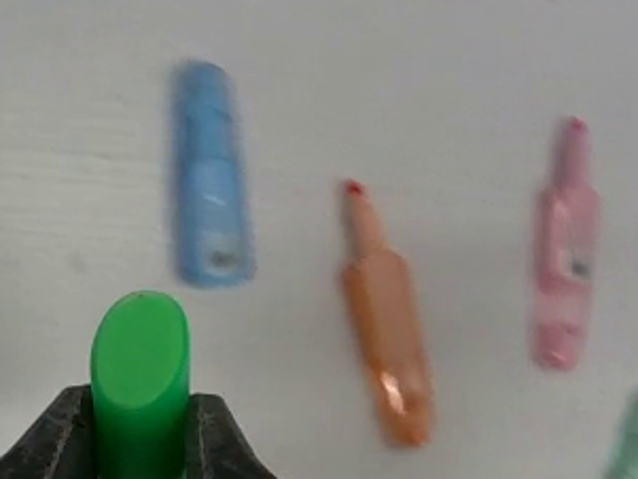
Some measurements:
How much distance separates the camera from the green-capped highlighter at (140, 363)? 0.126 m
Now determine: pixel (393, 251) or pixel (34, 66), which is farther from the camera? pixel (393, 251)
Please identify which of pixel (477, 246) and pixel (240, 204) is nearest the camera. pixel (240, 204)
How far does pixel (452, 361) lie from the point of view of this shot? 0.388 m
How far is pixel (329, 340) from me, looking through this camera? 0.356 m
